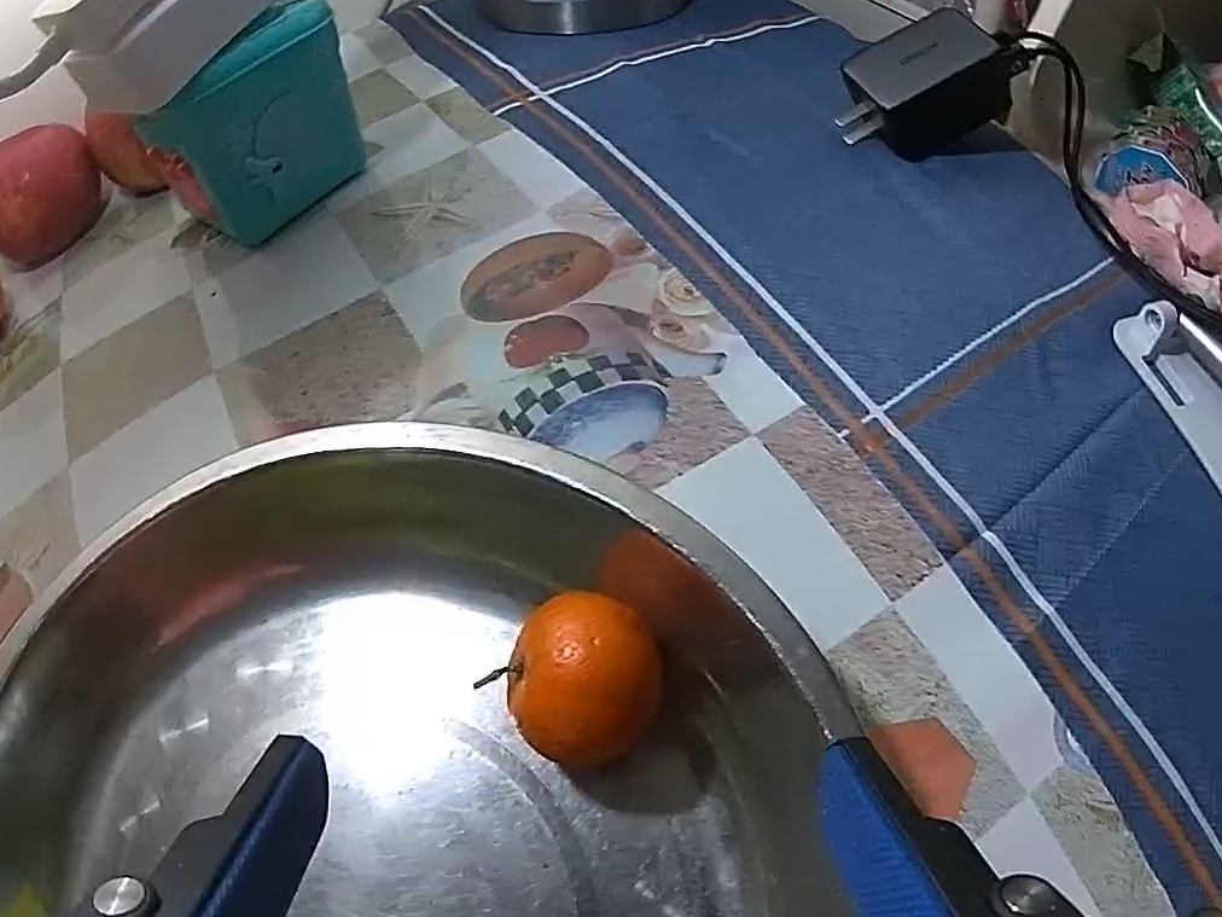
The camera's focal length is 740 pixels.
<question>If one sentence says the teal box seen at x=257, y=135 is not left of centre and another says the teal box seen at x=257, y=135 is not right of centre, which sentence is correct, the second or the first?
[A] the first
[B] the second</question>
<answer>[B] the second</answer>
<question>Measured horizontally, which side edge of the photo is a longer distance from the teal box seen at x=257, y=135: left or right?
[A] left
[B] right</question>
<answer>[B] right</answer>
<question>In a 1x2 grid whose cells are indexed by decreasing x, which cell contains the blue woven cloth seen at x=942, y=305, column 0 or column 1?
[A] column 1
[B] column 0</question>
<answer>[B] column 0</answer>
